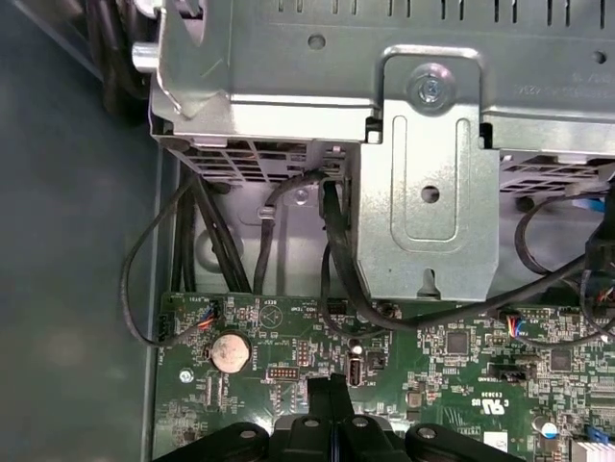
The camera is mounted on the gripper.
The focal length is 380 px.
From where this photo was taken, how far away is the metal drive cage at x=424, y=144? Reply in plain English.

Measured from the camera, the metal drive cage at x=424, y=144 is 13.0 cm away.

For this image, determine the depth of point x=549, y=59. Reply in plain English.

The distance from the camera to point x=549, y=59 comes out to 13.2 cm.

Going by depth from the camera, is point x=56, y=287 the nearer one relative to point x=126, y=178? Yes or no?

Yes

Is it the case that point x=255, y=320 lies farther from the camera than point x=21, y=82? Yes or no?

Yes

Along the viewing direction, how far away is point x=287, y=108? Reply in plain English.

Seen from the camera, point x=287, y=108 lies at a depth of 13.2 cm.

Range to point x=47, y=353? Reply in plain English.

Point x=47, y=353 has a depth from the camera of 12.1 cm.

